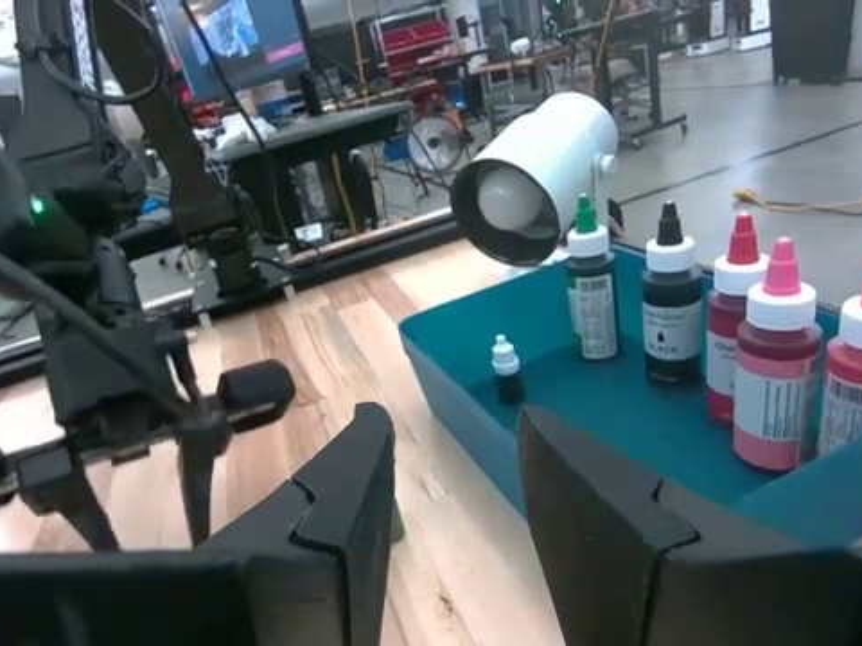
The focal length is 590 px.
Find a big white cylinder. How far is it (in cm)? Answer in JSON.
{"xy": [516, 189], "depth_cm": 52.1}
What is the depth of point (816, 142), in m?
3.834
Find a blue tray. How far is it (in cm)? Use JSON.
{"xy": [835, 499], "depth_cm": 24.0}
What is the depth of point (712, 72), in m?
5.169
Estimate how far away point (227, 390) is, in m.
0.342
